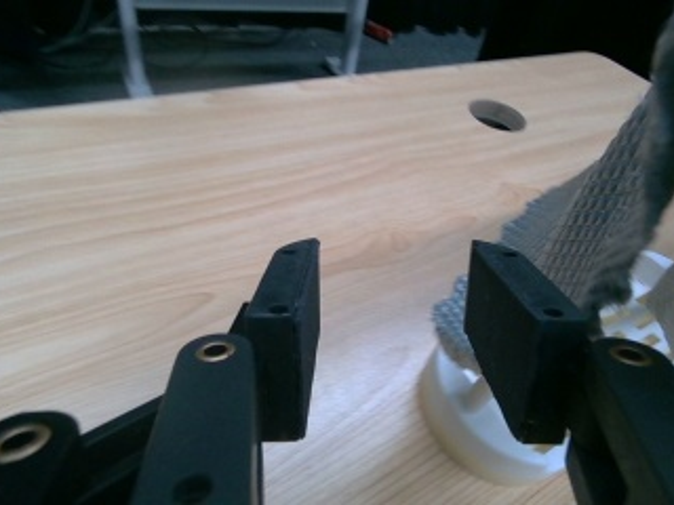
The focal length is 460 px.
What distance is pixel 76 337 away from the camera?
7.29 inches

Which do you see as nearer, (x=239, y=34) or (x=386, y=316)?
(x=386, y=316)

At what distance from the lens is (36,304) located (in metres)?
0.193

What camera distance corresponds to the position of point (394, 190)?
0.936 feet

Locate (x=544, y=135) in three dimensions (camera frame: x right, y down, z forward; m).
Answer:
(0.169, -0.095, 0.366)

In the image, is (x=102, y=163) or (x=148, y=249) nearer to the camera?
(x=148, y=249)

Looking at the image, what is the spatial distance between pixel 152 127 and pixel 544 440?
0.928 feet

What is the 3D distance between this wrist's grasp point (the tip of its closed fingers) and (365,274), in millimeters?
121

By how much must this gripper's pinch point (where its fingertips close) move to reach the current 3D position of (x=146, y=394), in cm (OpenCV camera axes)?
(-8.6, 4.7, 6.2)

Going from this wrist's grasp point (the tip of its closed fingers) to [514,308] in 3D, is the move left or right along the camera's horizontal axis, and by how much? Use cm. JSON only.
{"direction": "right", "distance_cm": 1.7}

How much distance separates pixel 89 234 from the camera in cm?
22.2

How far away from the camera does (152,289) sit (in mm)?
207

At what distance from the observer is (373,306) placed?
220 millimetres

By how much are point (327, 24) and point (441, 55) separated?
1.781 ft

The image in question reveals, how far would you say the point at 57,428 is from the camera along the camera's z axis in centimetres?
5.6

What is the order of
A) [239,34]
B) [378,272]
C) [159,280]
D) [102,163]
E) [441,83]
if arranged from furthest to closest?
1. [239,34]
2. [441,83]
3. [102,163]
4. [378,272]
5. [159,280]

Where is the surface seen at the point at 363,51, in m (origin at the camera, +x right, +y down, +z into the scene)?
(0.113, -0.860, 1.939)

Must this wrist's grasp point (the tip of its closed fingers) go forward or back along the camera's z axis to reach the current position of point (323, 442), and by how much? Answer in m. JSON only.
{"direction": "forward", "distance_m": 0.060}

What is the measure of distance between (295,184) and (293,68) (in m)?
1.584

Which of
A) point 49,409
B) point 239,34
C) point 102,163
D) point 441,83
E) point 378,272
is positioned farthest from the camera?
point 239,34

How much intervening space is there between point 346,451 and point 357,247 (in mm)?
108

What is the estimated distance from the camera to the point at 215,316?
0.202 m

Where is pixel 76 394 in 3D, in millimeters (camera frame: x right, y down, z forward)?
(-96, 53, 170)

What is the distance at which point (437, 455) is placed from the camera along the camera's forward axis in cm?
17.5

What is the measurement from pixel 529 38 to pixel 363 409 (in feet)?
4.532

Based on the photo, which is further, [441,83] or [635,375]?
[441,83]

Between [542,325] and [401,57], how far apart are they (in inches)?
82.57
